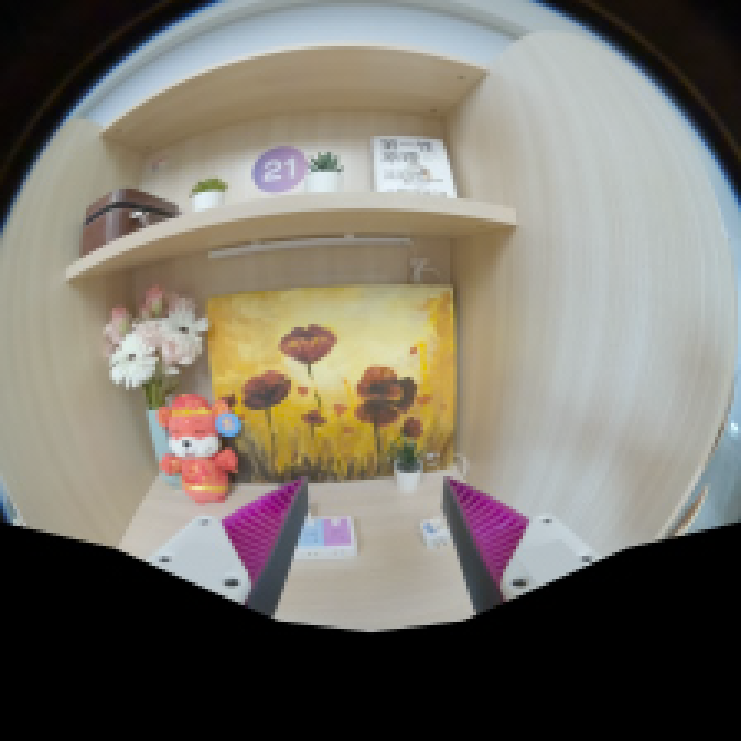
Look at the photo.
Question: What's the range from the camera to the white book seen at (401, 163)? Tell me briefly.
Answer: About 45.9 centimetres.

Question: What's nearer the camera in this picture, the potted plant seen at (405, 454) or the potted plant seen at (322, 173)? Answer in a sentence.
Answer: That's the potted plant seen at (322, 173).

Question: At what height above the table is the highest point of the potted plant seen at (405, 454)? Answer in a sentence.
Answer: It reaches 12.3 centimetres.

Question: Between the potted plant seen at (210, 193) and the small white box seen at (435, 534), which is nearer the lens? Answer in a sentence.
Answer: That would be the potted plant.

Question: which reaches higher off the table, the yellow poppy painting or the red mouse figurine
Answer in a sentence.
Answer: It's the yellow poppy painting.

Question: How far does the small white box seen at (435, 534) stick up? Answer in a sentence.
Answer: It's 2.6 centimetres tall.

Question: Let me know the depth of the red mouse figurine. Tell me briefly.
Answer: 46.8 centimetres from the camera.

